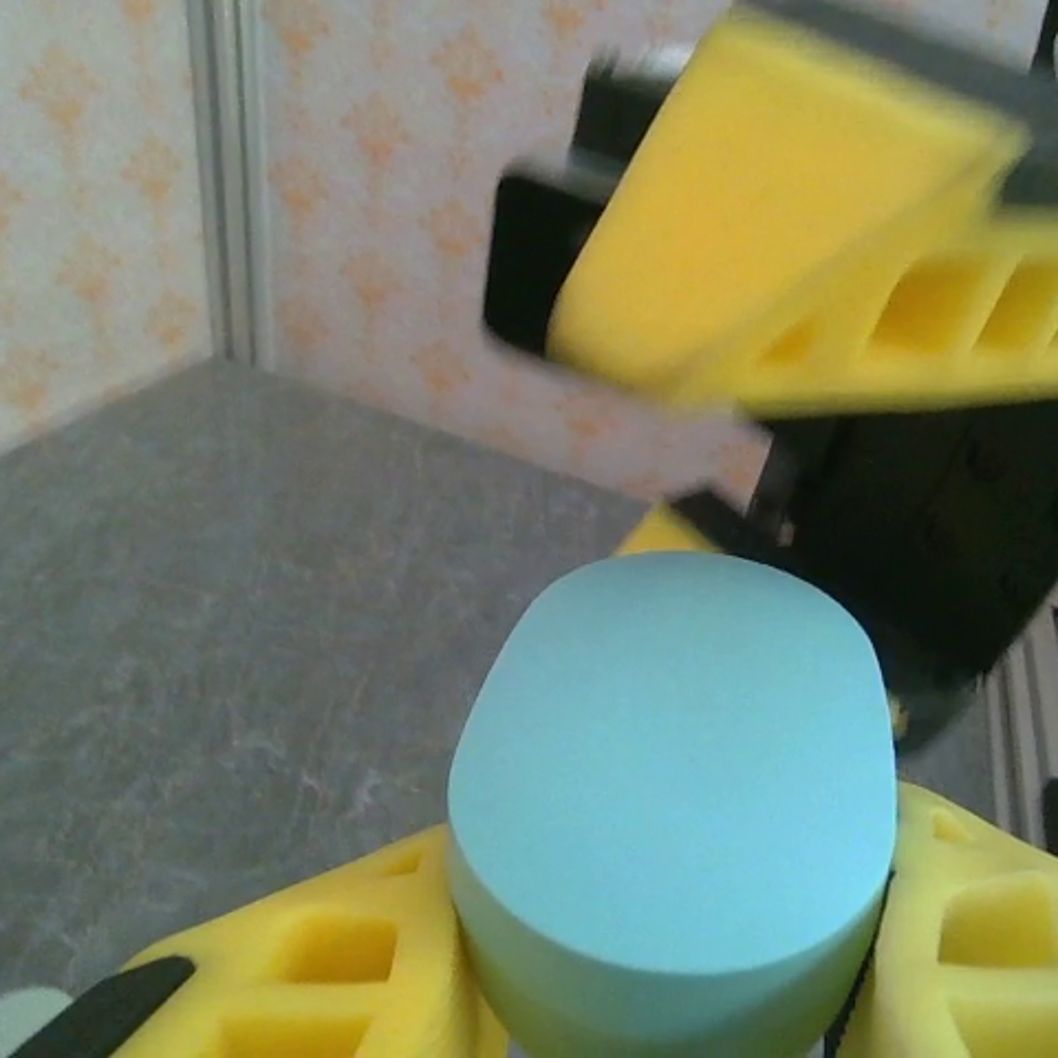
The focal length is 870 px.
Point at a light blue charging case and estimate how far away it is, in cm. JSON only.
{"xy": [673, 772], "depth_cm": 7.1}
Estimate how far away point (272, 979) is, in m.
0.063
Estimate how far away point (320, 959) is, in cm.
7.0
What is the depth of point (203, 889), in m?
0.384
